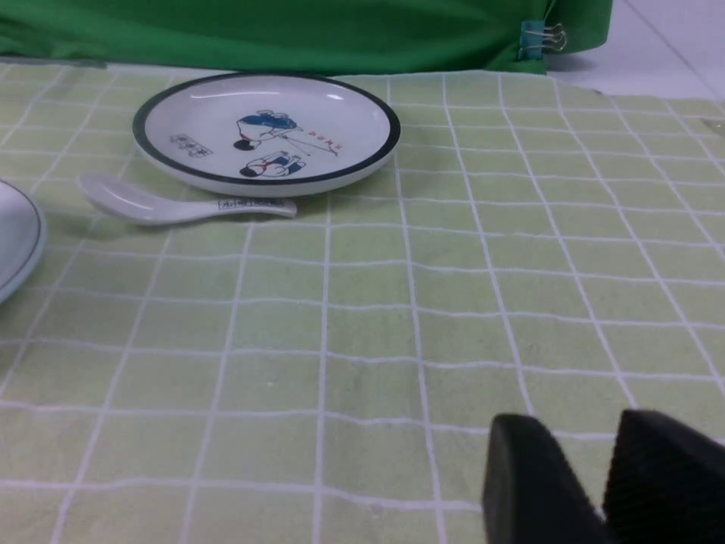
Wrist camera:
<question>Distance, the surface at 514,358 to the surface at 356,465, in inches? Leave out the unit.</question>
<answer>4.1</answer>
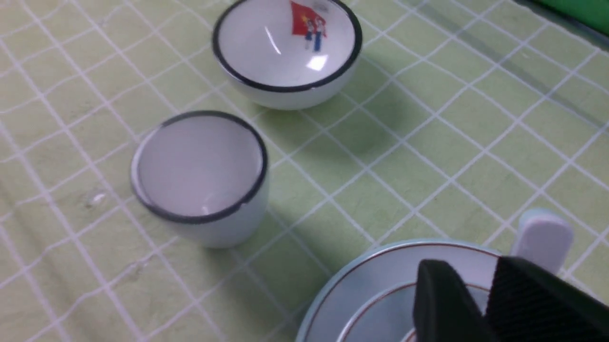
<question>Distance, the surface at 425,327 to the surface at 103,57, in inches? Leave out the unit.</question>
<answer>12.8</answer>
